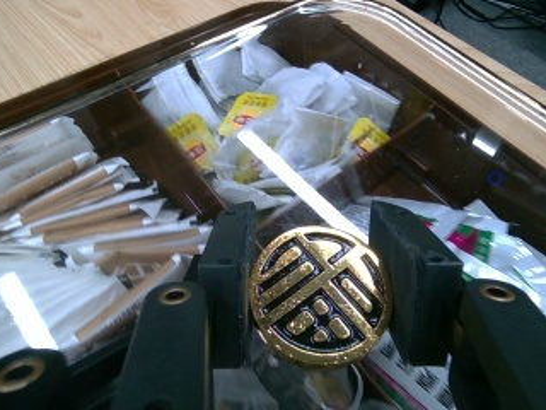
Of the two, the surface at (453, 164) and the surface at (135, 260), the farther is the surface at (453, 164).
In camera coordinates, the surface at (23, 318) has a depth of 13.9 centimeters.
Checking the surface at (408, 161) against the surface at (519, 210), the one with less depth is the surface at (519, 210).
From the lens, the surface at (304, 105) is about 20.5 centimeters away.
The distance from the camera to the surface at (275, 87) is 21.2 centimeters.
The surface at (275, 87) and the surface at (519, 210) are 14.5 centimeters apart.
